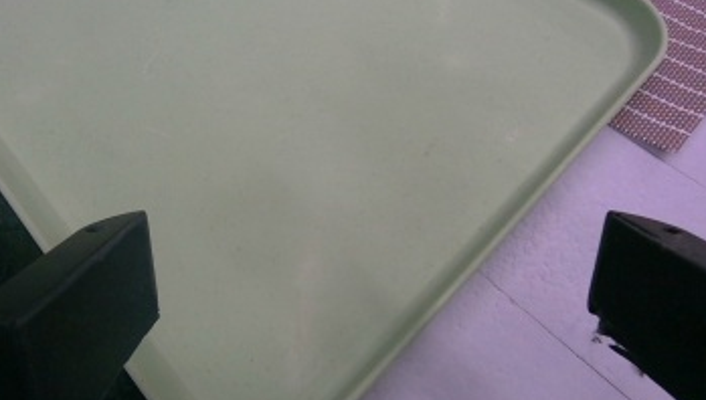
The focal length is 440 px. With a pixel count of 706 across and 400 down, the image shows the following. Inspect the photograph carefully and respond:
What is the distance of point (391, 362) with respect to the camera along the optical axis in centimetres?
14.7

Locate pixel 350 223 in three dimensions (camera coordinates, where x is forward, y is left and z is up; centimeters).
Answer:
(17.6, 0.1, -0.9)

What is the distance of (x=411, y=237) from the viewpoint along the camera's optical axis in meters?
0.174

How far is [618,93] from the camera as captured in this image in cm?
19.6

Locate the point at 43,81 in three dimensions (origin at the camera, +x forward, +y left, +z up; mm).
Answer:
(207, 153, 58)

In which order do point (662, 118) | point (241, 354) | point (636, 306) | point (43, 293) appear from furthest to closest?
point (662, 118), point (241, 354), point (636, 306), point (43, 293)

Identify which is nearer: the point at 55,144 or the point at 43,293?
the point at 43,293

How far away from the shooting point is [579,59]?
0.685 feet

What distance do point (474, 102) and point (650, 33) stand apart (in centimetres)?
8.8

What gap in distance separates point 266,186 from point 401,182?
2.23 inches

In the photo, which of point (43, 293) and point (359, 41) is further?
point (359, 41)

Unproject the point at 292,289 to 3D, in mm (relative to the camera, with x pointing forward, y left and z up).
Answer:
(165, 23, -34)

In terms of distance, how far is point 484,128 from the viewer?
0.194 meters

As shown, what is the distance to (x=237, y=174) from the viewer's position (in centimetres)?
18.6

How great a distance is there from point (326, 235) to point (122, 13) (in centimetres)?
16.8

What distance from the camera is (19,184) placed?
0.593 ft

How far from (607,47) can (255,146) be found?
6.71 inches

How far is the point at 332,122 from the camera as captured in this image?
19.6 cm

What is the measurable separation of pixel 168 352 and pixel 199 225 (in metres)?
0.050

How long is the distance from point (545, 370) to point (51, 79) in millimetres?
252

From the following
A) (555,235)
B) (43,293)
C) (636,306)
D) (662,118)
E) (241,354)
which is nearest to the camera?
(43,293)

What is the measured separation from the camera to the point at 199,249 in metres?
0.171
